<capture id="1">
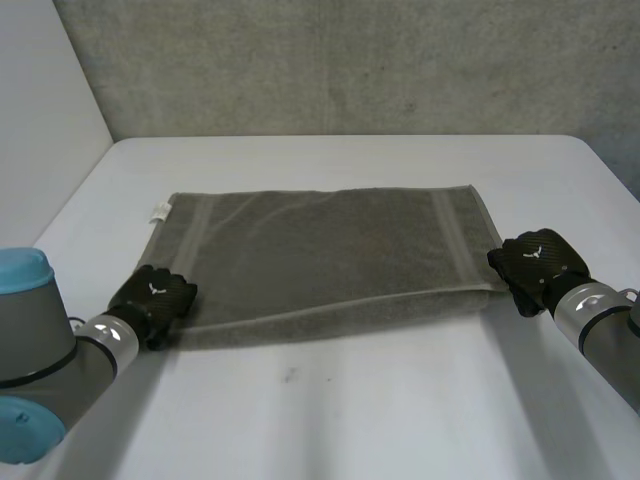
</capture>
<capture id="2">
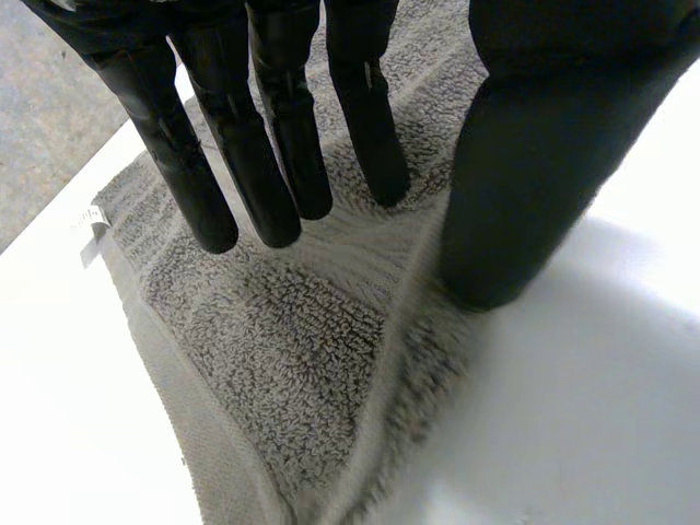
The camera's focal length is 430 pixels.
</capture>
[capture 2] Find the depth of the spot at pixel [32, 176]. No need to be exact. The camera is 56 centimeters from the spot at pixel [32, 176].
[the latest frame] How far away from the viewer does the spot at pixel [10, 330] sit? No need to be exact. 40 centimeters or so.
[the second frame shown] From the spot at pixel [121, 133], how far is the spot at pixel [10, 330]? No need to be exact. Around 30 centimeters.
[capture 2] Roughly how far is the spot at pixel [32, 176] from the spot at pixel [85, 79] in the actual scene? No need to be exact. Approximately 15 centimeters.
